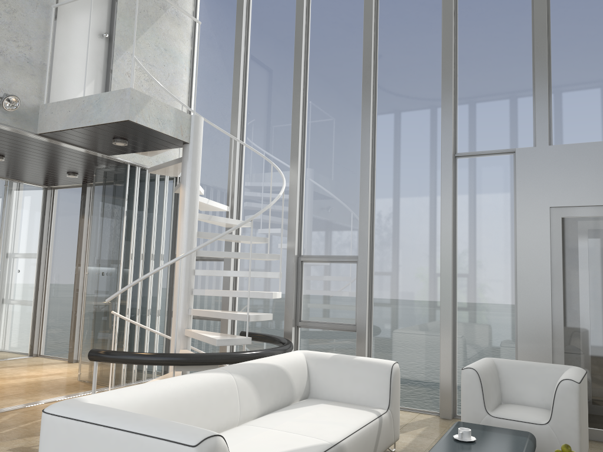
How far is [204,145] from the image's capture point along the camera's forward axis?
7162 mm

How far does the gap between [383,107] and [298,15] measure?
1707 mm

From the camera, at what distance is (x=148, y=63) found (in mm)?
6648

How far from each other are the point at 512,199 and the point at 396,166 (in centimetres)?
128

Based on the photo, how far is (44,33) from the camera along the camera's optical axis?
5.34 m

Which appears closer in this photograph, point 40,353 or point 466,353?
point 466,353

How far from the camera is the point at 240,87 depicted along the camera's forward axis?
6.87 metres

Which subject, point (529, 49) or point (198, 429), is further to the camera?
point (529, 49)

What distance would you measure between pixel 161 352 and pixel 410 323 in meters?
3.34

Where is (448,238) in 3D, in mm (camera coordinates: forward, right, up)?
(5387, 1516, -125)

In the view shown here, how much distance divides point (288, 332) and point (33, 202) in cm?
486

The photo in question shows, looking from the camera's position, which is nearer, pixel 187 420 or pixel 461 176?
pixel 187 420

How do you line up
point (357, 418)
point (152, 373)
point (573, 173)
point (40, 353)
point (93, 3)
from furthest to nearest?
point (40, 353) → point (152, 373) → point (93, 3) → point (573, 173) → point (357, 418)

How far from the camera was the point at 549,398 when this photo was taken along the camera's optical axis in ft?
13.6

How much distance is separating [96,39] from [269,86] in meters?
2.12

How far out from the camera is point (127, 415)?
2242 mm

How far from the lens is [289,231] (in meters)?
6.27

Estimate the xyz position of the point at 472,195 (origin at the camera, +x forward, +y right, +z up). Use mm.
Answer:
(5434, 1780, 316)

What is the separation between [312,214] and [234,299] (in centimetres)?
150

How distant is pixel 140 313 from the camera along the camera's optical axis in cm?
651

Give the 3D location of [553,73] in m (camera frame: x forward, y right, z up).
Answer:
(5.20, 2.51, 1.52)

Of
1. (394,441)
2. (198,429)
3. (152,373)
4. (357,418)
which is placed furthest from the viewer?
(152,373)

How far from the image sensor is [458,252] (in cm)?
544
